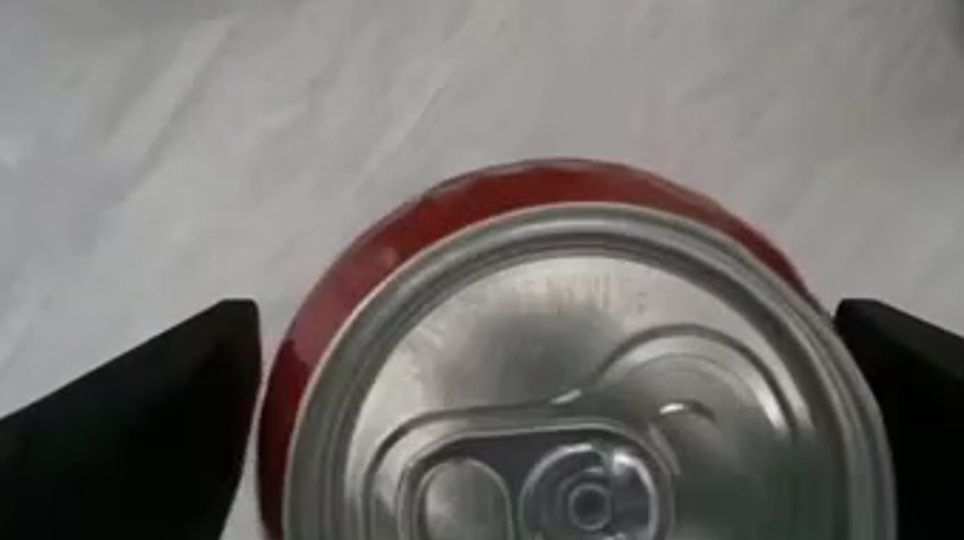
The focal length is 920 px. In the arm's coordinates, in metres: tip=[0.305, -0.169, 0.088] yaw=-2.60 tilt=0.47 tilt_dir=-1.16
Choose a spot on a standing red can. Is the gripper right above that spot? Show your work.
Standing red can: at (572, 439)
Going straight down, the gripper lands at: (536, 337)
Gap right in the picture ≈ -0.003 m
Gap up in the picture ≈ -0.007 m
Picture right, in the arm's axes = (cos(yaw), sin(yaw)) = (cos(-2.60), sin(-2.60)) = (-0.857, -0.516)
Picture up, in the arm's axes = (-sin(yaw), cos(yaw)) = (0.516, -0.857)
Move = gap right · picture right + gap up · picture up = -0.003 · (-0.857, -0.516) + (-0.007) · (0.516, -0.857) = (-0.001, 0.008) m
Target = tip + move = (0.305, -0.169) + (-0.001, 0.008) = (0.304, -0.161) m
Length of the move = √((-0.001)² + 0.008²) = 0.008 m
Lined up (within 0.02 m)? 0.008 < 0.02, so yes
